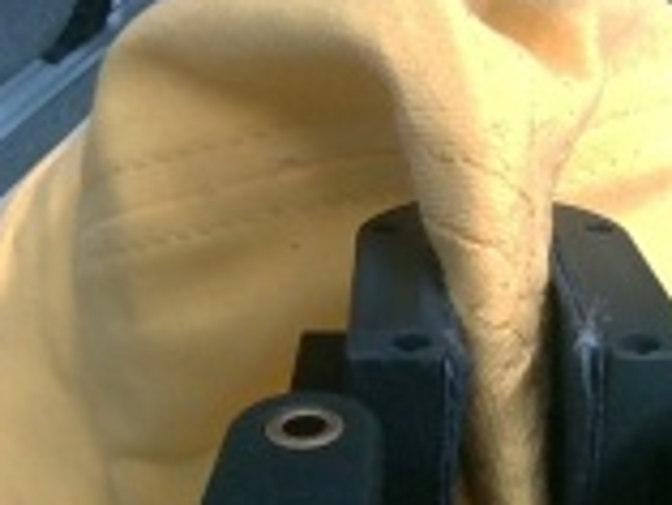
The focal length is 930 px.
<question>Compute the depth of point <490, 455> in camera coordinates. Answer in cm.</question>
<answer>About 8.6cm.</answer>
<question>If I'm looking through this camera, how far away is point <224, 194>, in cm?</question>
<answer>About 13.4cm.</answer>
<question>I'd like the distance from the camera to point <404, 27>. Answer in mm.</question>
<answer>About 94mm.</answer>
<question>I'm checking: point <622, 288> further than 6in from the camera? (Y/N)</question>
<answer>N.</answer>
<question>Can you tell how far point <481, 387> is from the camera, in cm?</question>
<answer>About 8.7cm.</answer>
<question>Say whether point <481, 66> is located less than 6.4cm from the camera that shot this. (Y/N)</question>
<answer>N.</answer>
